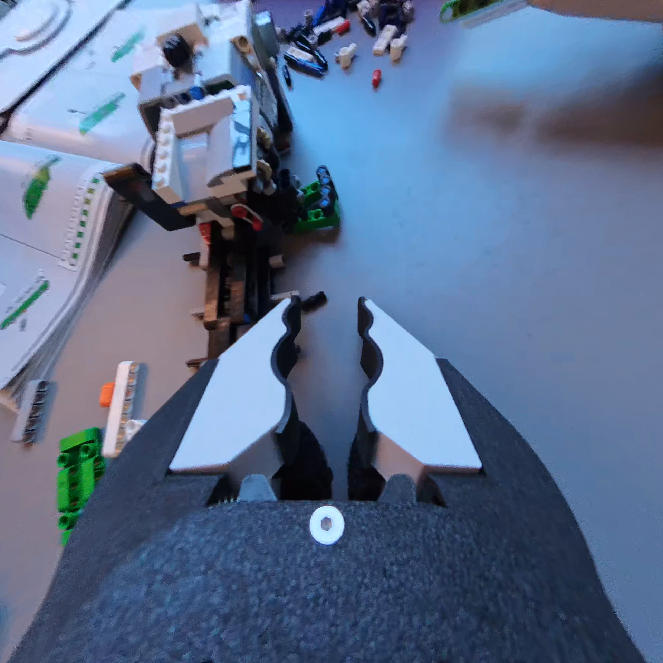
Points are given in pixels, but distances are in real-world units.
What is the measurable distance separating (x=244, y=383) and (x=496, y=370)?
0.382 ft

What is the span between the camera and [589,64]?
0.546 ft

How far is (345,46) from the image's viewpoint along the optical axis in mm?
216

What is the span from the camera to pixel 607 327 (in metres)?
0.128

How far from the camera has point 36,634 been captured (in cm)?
4.1

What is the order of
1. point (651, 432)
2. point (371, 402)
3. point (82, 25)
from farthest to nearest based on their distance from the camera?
point (82, 25), point (651, 432), point (371, 402)

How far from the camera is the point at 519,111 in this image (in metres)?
0.168

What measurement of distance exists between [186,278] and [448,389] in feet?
0.581

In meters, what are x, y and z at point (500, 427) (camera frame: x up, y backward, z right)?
(-0.025, -0.072, 0.044)

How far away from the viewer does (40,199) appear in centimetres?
21.5

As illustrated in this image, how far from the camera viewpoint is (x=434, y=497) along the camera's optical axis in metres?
0.062

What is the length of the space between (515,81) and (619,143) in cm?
7.3

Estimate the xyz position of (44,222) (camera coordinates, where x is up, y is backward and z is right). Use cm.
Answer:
(8.4, -21.4, -22.1)

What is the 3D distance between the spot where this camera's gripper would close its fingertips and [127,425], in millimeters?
135

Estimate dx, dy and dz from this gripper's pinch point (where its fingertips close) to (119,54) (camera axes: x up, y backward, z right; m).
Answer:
(0.259, -0.122, -0.209)

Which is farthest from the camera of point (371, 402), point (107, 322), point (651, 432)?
point (107, 322)

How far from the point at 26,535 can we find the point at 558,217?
1.137ft

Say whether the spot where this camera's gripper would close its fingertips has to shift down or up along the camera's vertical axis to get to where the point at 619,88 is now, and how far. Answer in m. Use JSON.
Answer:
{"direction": "up", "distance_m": 0.124}

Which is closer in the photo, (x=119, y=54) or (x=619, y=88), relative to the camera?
(x=619, y=88)

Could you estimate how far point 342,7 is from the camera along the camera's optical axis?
0.728ft

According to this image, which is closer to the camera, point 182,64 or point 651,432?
point 651,432

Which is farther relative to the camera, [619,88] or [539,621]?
[619,88]

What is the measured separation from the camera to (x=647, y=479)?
11.1 cm

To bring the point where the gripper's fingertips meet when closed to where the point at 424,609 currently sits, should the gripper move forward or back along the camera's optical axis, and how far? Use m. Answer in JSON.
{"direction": "back", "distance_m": 0.112}

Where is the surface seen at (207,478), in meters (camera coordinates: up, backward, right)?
(-0.032, -0.060, -0.027)

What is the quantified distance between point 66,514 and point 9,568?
0.053 meters

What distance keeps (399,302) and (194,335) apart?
12.6cm
